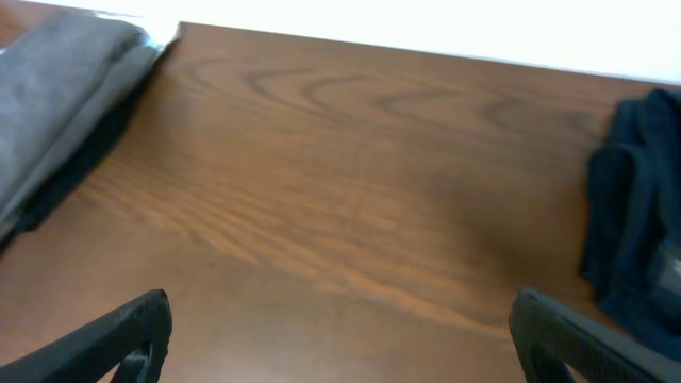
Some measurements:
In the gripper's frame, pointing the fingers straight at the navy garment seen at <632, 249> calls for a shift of 0.26 metres to the right and 0.10 metres down.
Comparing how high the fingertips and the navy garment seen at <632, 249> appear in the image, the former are lower.
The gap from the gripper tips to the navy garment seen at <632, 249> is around 0.33 metres.
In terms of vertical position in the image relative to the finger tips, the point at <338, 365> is further down.
